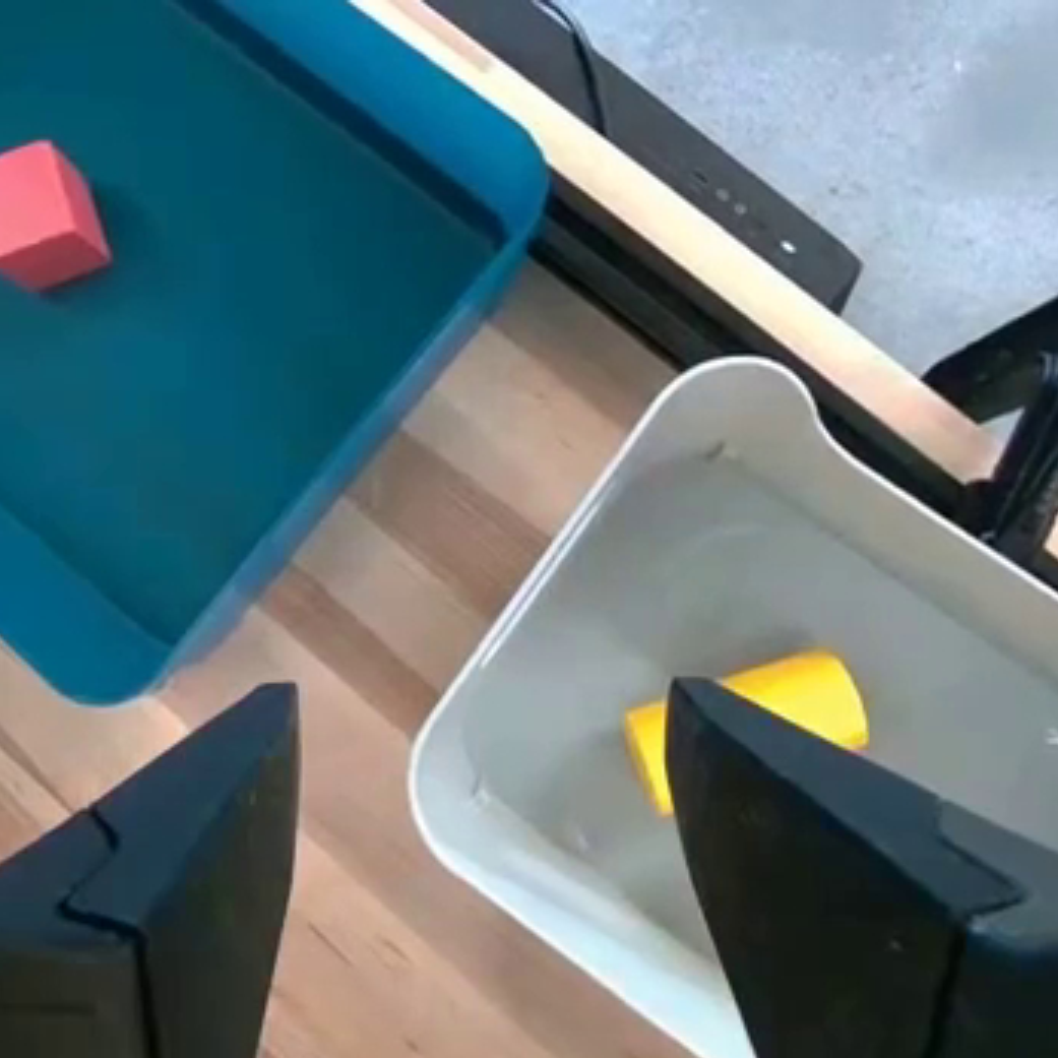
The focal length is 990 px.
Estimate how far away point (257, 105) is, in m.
0.332
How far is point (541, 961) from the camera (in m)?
0.306
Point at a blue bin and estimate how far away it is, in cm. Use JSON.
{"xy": [99, 440], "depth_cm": 32.7}
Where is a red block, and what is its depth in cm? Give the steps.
Position in the image: (38, 227)
Endpoints: (13, 152), (57, 285)
Size in the image = √((57 − 13)² + (285 − 152)²) = 140 px
Actual size ≈ 4.1 cm
Depth = focal length × actual size ÷ size in the image = 990 × 4.1 ÷ 140 = 29.0 cm
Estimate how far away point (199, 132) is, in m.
0.333
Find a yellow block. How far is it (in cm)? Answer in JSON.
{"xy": [797, 687], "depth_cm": 27.3}
